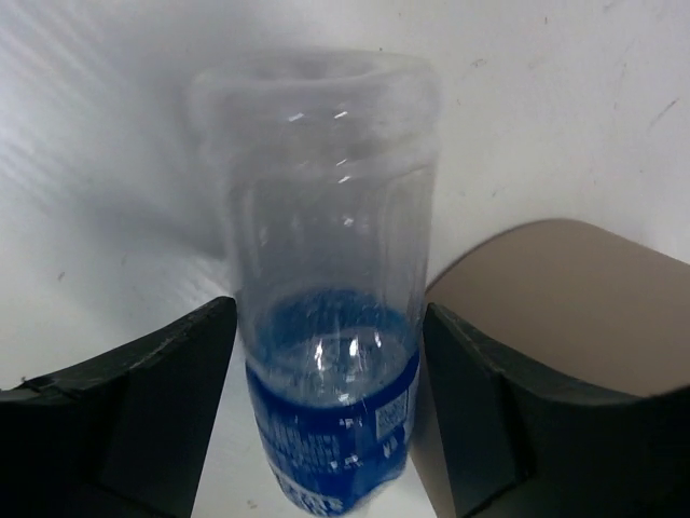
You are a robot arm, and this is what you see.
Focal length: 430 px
Prompt: How far do I need to slide sideways to line up with the bin at (561,313)?
Response: Right: 9 cm

Prompt: How far away along the pointing direction is the blue-label bottle at (325,216) from the gripper fingertips?
Response: 4 cm

